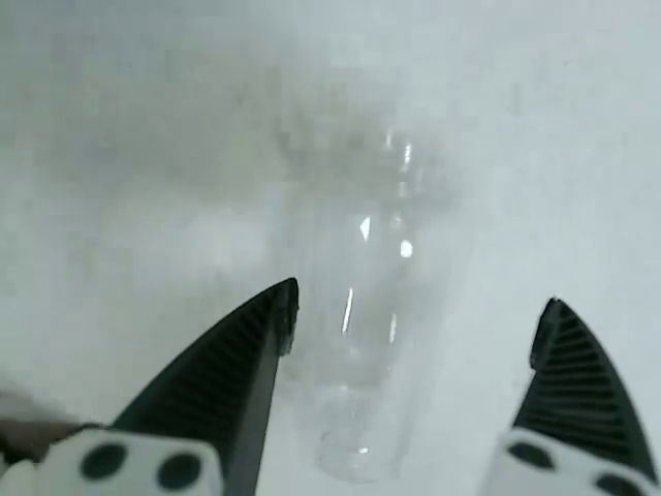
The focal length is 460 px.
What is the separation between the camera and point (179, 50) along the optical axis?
0.136 meters

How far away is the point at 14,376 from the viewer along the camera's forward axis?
183 millimetres

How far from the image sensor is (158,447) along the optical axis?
0.074 metres

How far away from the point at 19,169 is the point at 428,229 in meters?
0.134

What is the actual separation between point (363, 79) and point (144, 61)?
64 mm

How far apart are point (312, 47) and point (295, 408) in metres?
0.140

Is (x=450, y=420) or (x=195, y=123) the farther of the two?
(x=450, y=420)

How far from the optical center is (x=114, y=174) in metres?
0.149

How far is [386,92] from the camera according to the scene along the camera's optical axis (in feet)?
0.459

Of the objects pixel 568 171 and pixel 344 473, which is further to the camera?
pixel 344 473

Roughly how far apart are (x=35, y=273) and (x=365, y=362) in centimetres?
12.4

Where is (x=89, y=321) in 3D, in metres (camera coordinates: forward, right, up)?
(0.172, -0.092, -0.027)

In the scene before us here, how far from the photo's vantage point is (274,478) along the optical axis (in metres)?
0.213

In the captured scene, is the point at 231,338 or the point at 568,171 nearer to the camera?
the point at 231,338

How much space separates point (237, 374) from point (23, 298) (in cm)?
11.6

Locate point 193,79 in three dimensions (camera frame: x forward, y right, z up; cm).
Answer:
(13.8, -4.3, 5.0)

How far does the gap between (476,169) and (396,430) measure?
0.117 metres

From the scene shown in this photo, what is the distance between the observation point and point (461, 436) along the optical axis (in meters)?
0.201

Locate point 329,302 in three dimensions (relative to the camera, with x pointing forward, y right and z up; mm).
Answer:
(174, -3, -20)

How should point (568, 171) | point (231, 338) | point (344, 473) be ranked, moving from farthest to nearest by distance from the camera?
point (344, 473)
point (568, 171)
point (231, 338)

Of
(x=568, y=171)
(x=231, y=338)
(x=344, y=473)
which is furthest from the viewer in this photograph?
(x=344, y=473)

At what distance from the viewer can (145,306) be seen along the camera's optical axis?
6.66 inches

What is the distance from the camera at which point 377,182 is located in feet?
0.500
